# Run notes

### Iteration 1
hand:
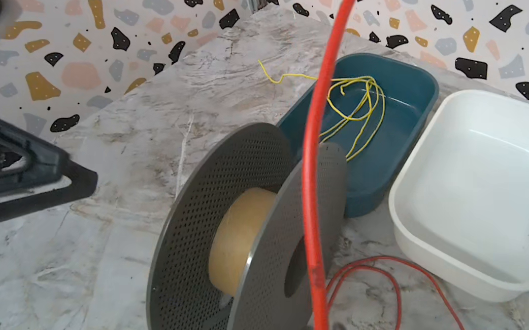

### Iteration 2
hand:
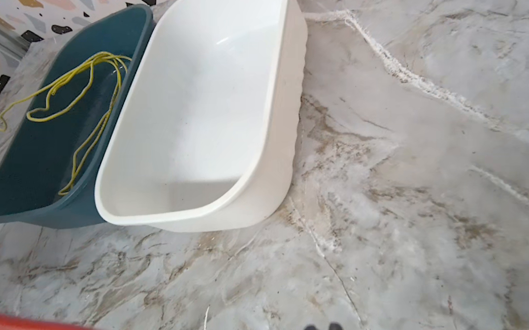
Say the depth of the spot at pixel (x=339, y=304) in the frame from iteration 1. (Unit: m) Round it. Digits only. 0.36
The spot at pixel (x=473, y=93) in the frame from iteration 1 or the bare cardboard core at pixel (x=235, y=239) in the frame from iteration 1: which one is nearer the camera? bare cardboard core at pixel (x=235, y=239) in the frame from iteration 1
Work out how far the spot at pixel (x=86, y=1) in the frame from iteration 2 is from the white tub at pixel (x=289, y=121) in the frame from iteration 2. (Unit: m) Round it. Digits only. 0.54
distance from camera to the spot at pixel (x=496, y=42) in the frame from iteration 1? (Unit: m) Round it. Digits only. 0.48
